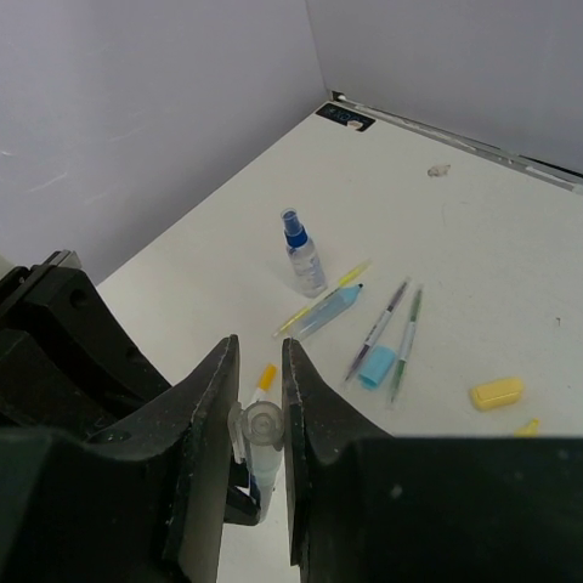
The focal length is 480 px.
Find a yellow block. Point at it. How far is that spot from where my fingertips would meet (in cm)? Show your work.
Where the fingertips would meet: at (260, 351), depth ≈ 14.9 cm
Yellow block: at (497, 394), depth ≈ 44.2 cm
Forward = object depth - fingertip depth = 44.2 - 14.9 = 29.3 cm
Right of the fingertips ≈ 20.8 cm
Down from the fingertips ≈ 7.3 cm
Straight-line distance = sqrt(forward^2 + right^2 + down^2) = sqrt(29.3^2 + 20.8^2 + 7.3^2) = 36.7 cm
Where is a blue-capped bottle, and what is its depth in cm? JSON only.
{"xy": [300, 248], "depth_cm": 51.6}
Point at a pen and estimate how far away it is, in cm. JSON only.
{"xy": [386, 315], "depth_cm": 53.6}
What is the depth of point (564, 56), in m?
0.52
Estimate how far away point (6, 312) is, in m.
0.16
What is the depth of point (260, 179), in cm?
73.8
